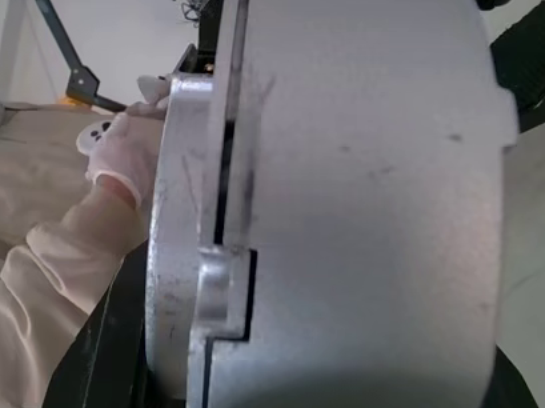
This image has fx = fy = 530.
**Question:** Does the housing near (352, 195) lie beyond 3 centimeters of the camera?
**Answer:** yes

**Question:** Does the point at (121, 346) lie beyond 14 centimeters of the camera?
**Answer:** no

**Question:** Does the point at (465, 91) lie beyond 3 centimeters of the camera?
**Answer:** yes

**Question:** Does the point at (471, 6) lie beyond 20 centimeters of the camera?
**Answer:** no

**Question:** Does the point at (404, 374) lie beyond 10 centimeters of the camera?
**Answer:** no

